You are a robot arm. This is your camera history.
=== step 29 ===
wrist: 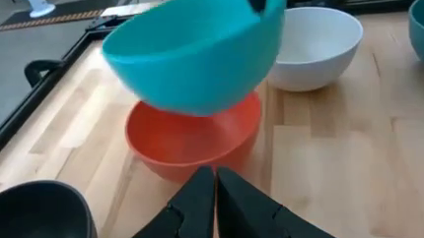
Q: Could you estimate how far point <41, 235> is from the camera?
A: 0.308 m
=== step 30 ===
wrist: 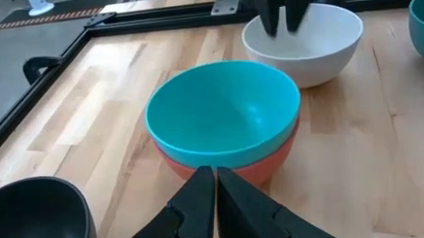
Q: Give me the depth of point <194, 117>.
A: 0.373 m
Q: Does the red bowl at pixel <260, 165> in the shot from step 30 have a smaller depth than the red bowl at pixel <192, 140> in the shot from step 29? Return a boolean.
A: True
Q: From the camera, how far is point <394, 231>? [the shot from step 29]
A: 0.291 m
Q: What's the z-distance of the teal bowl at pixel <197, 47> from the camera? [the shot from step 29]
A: 0.204 m
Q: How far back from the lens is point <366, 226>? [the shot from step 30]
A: 0.294 m
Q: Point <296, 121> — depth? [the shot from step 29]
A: 0.412 m
